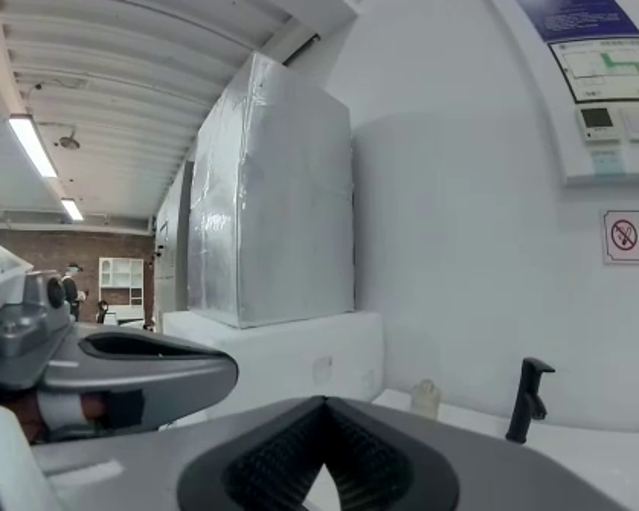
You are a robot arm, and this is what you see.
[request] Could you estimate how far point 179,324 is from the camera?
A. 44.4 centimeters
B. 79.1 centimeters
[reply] A
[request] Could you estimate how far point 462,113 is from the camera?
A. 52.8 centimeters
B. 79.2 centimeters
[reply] A
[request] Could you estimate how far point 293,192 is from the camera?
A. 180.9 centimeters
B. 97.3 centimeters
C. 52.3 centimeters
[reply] C
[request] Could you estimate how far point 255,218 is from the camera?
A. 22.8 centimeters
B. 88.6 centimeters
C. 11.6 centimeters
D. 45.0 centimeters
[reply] D
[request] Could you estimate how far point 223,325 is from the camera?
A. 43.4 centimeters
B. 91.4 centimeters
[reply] A
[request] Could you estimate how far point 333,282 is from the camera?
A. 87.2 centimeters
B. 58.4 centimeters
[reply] B
